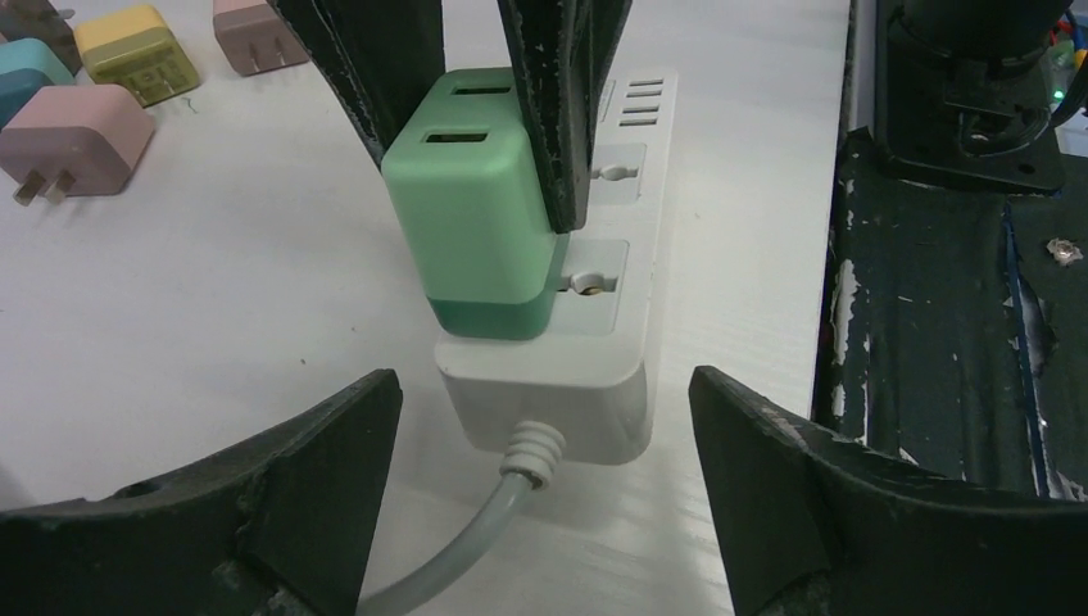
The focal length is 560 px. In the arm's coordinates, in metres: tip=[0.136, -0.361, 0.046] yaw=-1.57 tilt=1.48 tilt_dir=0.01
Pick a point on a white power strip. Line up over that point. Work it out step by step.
White power strip: at (572, 379)
Going straight down, the gripper lands at: (545, 378)
Gap right in the image ≈ 0.007 m
Gap up in the image ≈ -0.015 m
Image right, in the arm's axes = (cos(yaw), sin(yaw)) = (cos(-1.57), sin(-1.57)) = (0.001, -1.000)
Image up, in the arm's axes = (-sin(yaw), cos(yaw)) = (1.000, 0.001)
Move = gap right × image right + gap up × image up = 0.007 × (0.001, -1.000) + (-0.015) × (1.000, 0.001) = (-0.015, -0.007) m
Goal = tip + move = (0.136, -0.361) + (-0.015, -0.007) = (0.121, -0.368) m
Distance to move = √((-0.015)² + (-0.007)²) = 0.017 m
Lined up before moving (within 0.02 m)? 0.017 < 0.02, so yes
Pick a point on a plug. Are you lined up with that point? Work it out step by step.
Plug: at (77, 135)
Going straight down, the gripper lands at: (545, 378)
Gap right in the image ≈ -0.194 m
Gap up in the image ≈ 0.119 m
Image right, in the arm's axes = (cos(yaw), sin(yaw)) = (cos(-1.57), sin(-1.57)) = (0.001, -1.000)
Image up, in the arm's axes = (-sin(yaw), cos(yaw)) = (1.000, 0.001)
Move = gap right × image right + gap up × image up = -0.194 × (0.001, -1.000) + 0.119 × (1.000, 0.001) = (0.119, 0.194) m
Goal = tip + move = (0.136, -0.361) + (0.119, 0.194) = (0.255, -0.167) m
Distance to move = √(0.119² + 0.194²) = 0.228 m
Lined up (within 0.02 m)? 0.228 ≥ 0.02, so no
